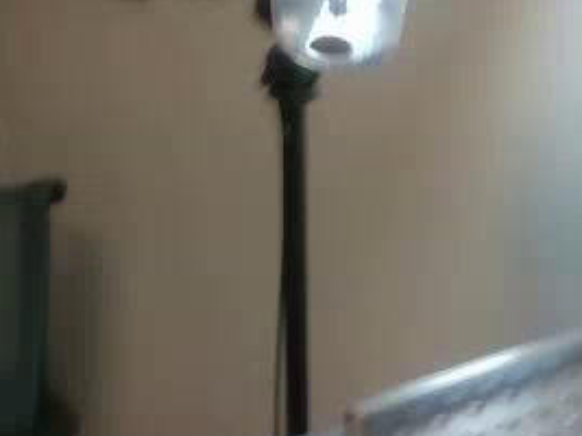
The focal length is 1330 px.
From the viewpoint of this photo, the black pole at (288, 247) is one hundred forty-two centimetres away.
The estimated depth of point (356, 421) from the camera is forty-six centimetres.
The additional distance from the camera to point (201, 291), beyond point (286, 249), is sixty-eight centimetres.
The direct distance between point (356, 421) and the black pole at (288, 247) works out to ninety-six centimetres.
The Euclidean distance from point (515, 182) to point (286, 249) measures thirty centimetres.
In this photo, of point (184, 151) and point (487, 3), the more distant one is point (184, 151).
